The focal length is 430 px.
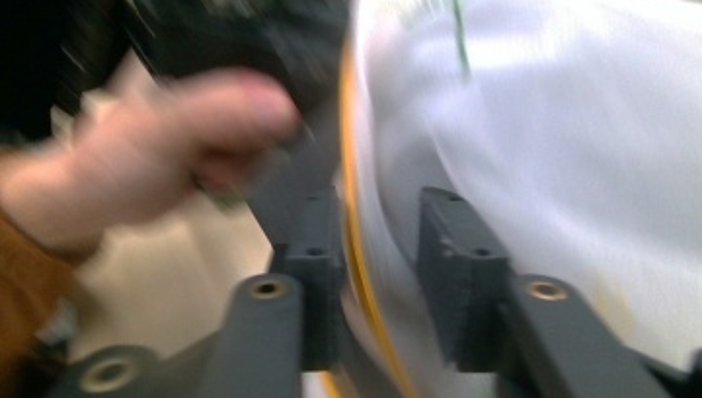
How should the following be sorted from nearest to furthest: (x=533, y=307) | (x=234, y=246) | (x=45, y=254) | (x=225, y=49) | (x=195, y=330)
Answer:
(x=533, y=307) → (x=225, y=49) → (x=45, y=254) → (x=195, y=330) → (x=234, y=246)

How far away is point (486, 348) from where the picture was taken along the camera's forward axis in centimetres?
7.4

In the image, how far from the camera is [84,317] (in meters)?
0.29

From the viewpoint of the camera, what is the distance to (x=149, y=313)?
0.29 meters

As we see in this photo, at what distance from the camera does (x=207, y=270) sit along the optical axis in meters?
0.31

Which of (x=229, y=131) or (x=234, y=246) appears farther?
(x=234, y=246)

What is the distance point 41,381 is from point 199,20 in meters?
0.31

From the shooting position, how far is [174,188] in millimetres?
184

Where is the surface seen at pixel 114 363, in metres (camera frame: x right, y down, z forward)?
(-0.033, 0.023, 0.057)

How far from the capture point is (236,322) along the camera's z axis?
0.06 metres

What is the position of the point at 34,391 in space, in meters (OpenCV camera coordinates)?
(-0.239, 0.145, 0.313)

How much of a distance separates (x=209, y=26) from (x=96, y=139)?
7.0cm

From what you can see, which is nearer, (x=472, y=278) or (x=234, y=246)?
(x=472, y=278)

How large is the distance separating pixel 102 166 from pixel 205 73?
0.06 metres

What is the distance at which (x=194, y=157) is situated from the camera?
16.9 cm

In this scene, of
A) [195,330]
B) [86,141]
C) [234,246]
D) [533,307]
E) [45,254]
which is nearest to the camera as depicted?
[533,307]

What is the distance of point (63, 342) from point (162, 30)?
0.25 metres

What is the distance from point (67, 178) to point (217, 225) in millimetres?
165

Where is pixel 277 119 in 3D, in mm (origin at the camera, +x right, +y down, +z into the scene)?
(-26, -28, 148)

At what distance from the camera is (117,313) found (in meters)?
0.29

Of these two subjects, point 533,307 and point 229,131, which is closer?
point 533,307

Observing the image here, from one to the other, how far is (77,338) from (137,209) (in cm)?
15.5

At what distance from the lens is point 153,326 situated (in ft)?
0.93
